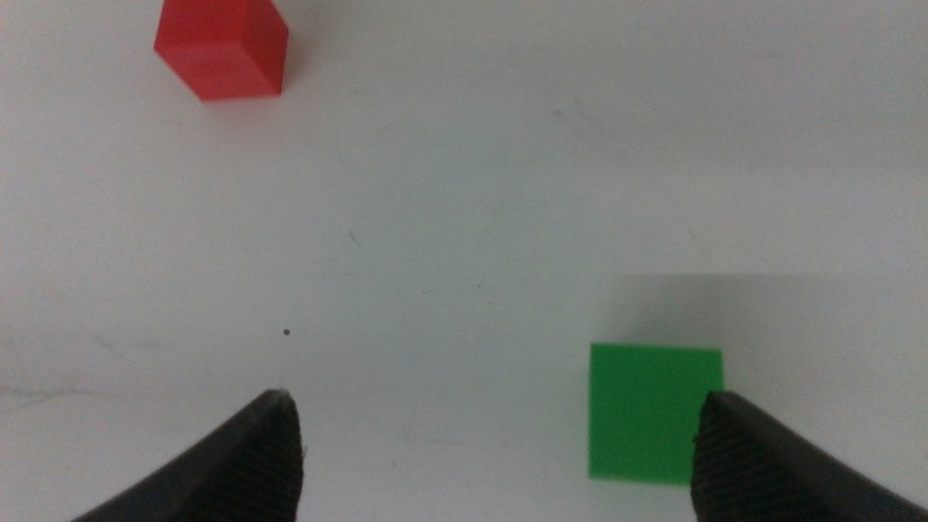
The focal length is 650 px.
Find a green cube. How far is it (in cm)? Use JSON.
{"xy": [654, 411], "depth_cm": 25.5}
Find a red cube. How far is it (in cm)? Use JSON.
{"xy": [219, 47], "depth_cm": 34.2}
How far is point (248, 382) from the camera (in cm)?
33.2
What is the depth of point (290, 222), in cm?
35.7
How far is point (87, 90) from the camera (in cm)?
39.8
